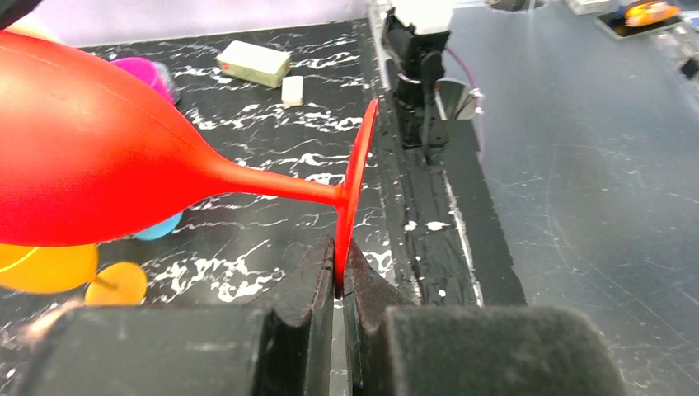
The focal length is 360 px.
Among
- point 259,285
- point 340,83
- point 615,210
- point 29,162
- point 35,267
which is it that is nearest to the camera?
point 29,162

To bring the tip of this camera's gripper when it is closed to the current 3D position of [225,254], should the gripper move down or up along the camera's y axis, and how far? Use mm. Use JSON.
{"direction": "down", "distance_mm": 51}

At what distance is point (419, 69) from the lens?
1.550 ft

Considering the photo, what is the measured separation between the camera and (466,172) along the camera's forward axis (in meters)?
0.510

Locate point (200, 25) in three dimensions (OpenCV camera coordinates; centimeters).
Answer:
(-29.7, -36.7, 73.6)

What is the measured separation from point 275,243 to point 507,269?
29.2 cm

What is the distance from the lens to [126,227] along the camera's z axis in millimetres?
133

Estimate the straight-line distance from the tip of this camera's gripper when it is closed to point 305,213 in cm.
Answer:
34.1

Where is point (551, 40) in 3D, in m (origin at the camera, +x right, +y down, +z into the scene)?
(0.389, -0.300, 0.658)

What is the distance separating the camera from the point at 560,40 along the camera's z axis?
25.93 inches

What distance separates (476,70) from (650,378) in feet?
1.623

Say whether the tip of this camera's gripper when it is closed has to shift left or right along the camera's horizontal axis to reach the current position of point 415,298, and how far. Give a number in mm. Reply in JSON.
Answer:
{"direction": "right", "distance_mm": 88}

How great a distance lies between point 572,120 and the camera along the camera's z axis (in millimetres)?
556

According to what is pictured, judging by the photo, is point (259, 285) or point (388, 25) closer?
point (259, 285)

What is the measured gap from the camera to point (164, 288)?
440 millimetres

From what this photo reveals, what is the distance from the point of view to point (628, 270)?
1.413ft

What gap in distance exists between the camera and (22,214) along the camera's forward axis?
11.4cm

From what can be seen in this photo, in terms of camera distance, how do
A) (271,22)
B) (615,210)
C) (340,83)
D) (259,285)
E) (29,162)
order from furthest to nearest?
(271,22), (340,83), (615,210), (259,285), (29,162)

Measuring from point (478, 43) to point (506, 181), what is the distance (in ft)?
1.018

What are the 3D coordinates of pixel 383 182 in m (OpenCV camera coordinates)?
(0.058, -0.027, 0.512)

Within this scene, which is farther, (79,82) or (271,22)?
(271,22)

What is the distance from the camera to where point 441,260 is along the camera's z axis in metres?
0.448

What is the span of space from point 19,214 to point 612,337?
1.685ft

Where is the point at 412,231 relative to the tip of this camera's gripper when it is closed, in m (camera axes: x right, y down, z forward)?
(0.094, 0.022, 0.321)

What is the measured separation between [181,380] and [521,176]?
0.549 m

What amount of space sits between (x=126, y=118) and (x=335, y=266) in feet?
0.276

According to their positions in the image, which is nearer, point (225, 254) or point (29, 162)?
point (29, 162)
